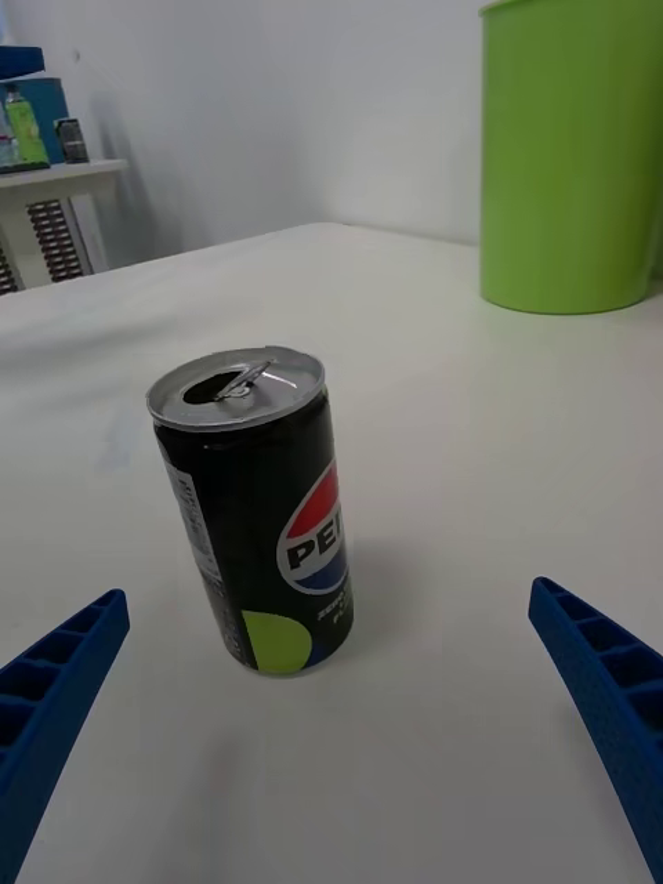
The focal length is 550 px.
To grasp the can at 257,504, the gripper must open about 1.9 in.
